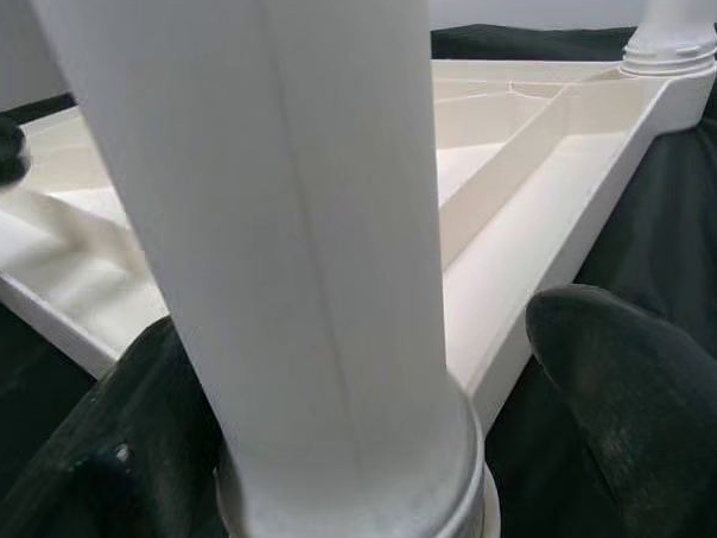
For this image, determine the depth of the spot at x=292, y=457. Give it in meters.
0.063
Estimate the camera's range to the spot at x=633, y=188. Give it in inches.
9.3
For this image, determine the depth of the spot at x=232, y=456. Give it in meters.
0.069
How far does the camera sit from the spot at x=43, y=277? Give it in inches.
9.0
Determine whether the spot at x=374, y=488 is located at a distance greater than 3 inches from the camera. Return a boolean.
false
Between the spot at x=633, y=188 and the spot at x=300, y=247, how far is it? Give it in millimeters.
233
